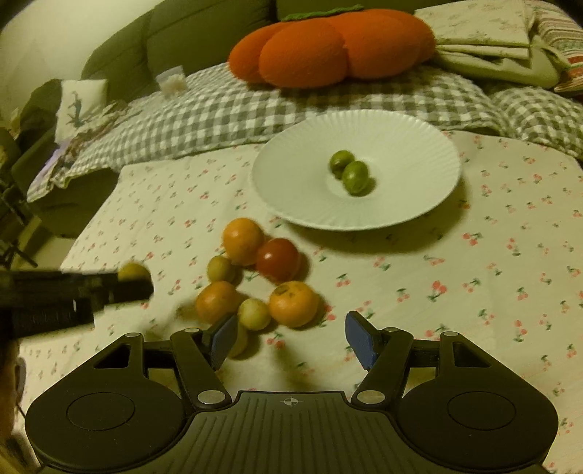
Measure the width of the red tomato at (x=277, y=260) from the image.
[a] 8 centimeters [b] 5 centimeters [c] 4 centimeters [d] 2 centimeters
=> c
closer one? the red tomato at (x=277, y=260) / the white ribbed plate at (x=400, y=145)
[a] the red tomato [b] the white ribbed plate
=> a
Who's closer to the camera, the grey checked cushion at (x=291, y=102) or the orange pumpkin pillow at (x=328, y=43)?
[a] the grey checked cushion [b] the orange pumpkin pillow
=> b
